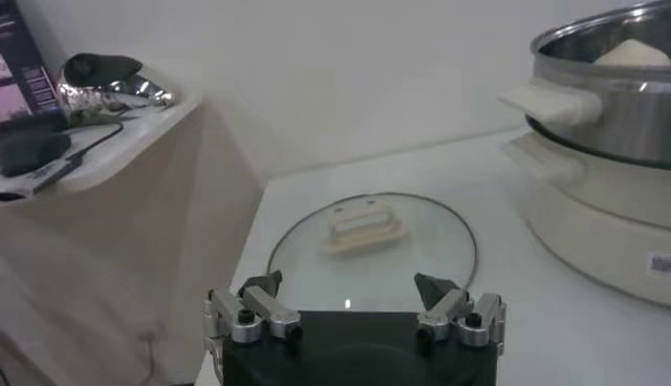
**Question:** How far is the cover at [316, 262] from where the picture was taken?
(A) 15.0 centimeters
(B) 26.8 centimeters
(C) 47.7 centimeters
(D) 8.4 centimeters
**Answer:** C

**Question:** Depth to the point at [81, 204], please.
(A) 117.7 centimeters
(B) 79.2 centimeters
**Answer:** B

**Question:** For this image, is the camera closer to the point at [241, 239] or not, when compared with the point at [105, 100]?
(A) No
(B) Yes
**Answer:** A

**Question:** farther from camera: the point at [166, 147] than the point at [490, 305]?
(A) Yes
(B) No
**Answer:** A

**Question:** What is the depth value of the point at [339, 106]?
(A) 110.5 centimeters
(B) 67.4 centimeters
**Answer:** B

**Question:** So how far away from us is the point at [297, 134] in this picture?
(A) 43.1 centimeters
(B) 70.3 centimeters
**Answer:** B

**Question:** Estimate the real-world distance between the cover at [316, 262] and the point at [105, 100].
(A) 22.3 centimeters
(B) 10.8 centimeters
(C) 46.0 centimeters
**Answer:** C

**Question:** Give an estimate of the distance between the point at [81, 204] and the point at [166, 147].
(A) 112.3 centimeters
(B) 27.2 centimeters
(C) 55.3 centimeters
**Answer:** B

